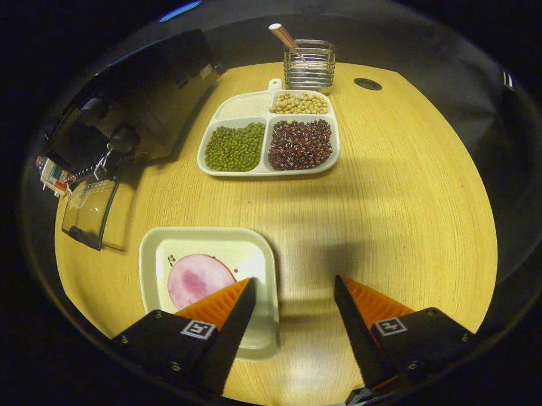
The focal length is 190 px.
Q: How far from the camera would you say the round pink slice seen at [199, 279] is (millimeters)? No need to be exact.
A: 150 mm
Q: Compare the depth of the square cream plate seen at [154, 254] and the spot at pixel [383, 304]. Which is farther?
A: The square cream plate seen at [154, 254]
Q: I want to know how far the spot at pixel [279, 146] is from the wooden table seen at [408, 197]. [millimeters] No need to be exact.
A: 151 mm
